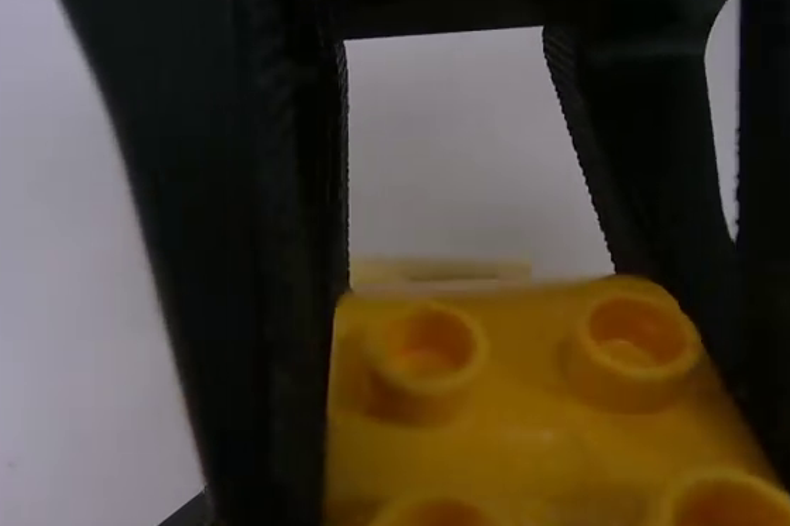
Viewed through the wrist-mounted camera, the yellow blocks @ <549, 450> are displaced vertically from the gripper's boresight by 41mm up.
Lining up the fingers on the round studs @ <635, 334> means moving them 20mm to the right and 47mm up.
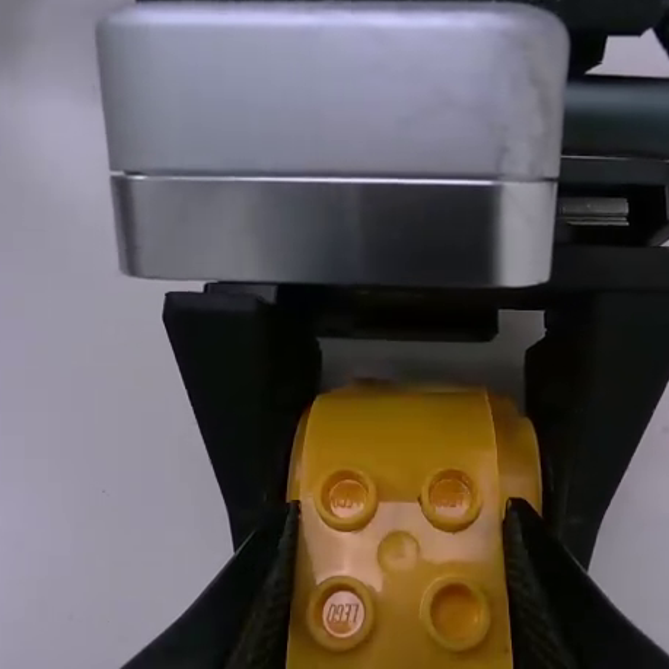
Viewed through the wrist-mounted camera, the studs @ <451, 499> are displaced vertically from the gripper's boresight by 8mm up.
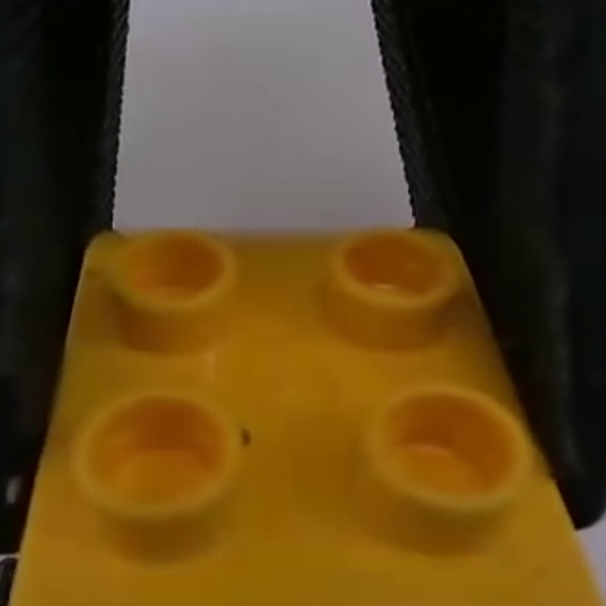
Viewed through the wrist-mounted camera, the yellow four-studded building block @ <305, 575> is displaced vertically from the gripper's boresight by 40mm up.
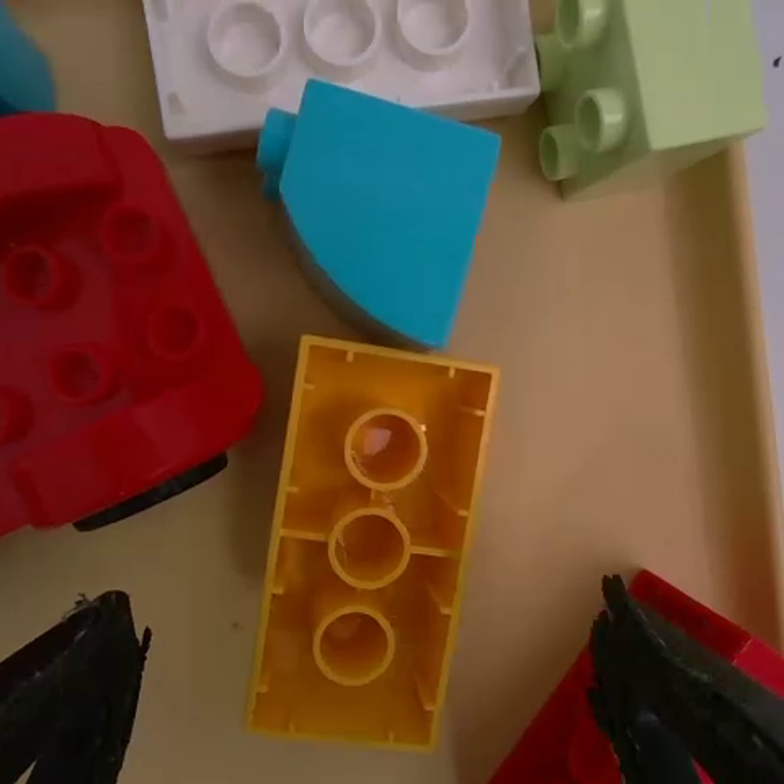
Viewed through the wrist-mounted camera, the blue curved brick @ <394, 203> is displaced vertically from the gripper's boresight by 57mm up.
